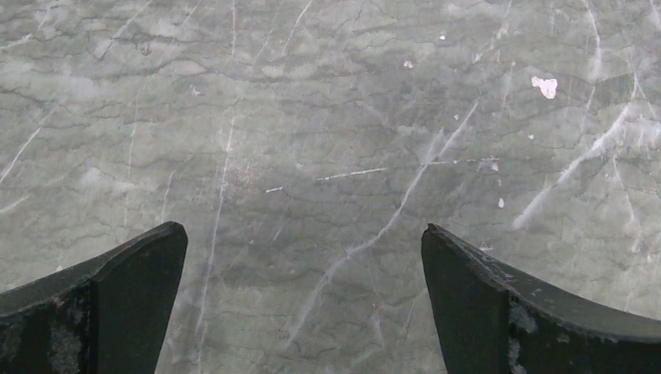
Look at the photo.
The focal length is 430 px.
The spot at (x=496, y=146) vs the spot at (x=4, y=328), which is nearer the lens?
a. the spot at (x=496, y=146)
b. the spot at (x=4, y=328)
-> b. the spot at (x=4, y=328)
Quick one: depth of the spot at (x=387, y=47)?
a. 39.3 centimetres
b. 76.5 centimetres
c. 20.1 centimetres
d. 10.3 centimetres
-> c. 20.1 centimetres
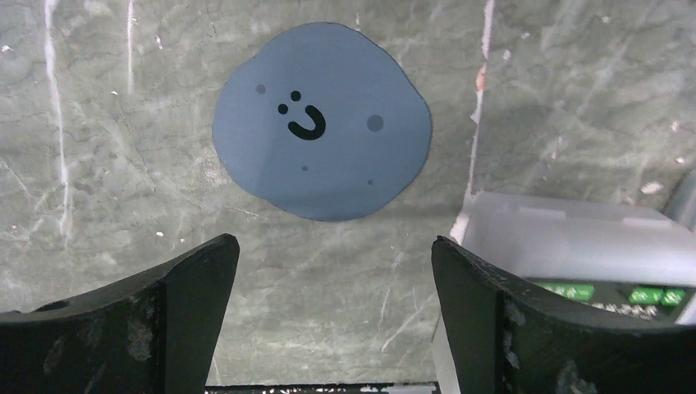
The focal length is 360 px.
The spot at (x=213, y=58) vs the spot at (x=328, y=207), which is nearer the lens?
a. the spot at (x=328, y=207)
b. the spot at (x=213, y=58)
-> b. the spot at (x=213, y=58)
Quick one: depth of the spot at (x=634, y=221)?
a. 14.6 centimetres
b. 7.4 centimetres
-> a. 14.6 centimetres
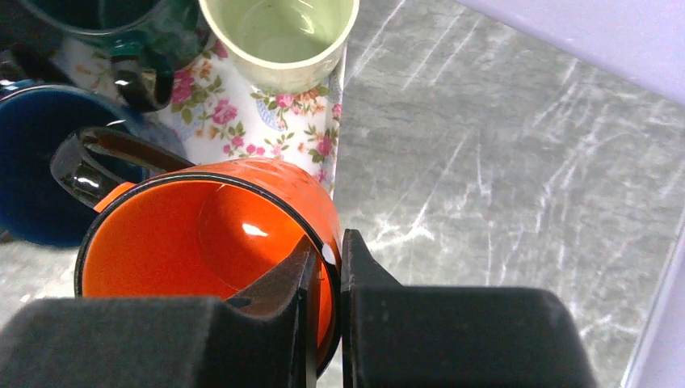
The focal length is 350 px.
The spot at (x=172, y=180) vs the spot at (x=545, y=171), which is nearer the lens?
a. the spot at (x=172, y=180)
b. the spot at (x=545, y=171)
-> a. the spot at (x=172, y=180)
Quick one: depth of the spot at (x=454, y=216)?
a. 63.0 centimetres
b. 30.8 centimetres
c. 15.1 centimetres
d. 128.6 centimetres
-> b. 30.8 centimetres
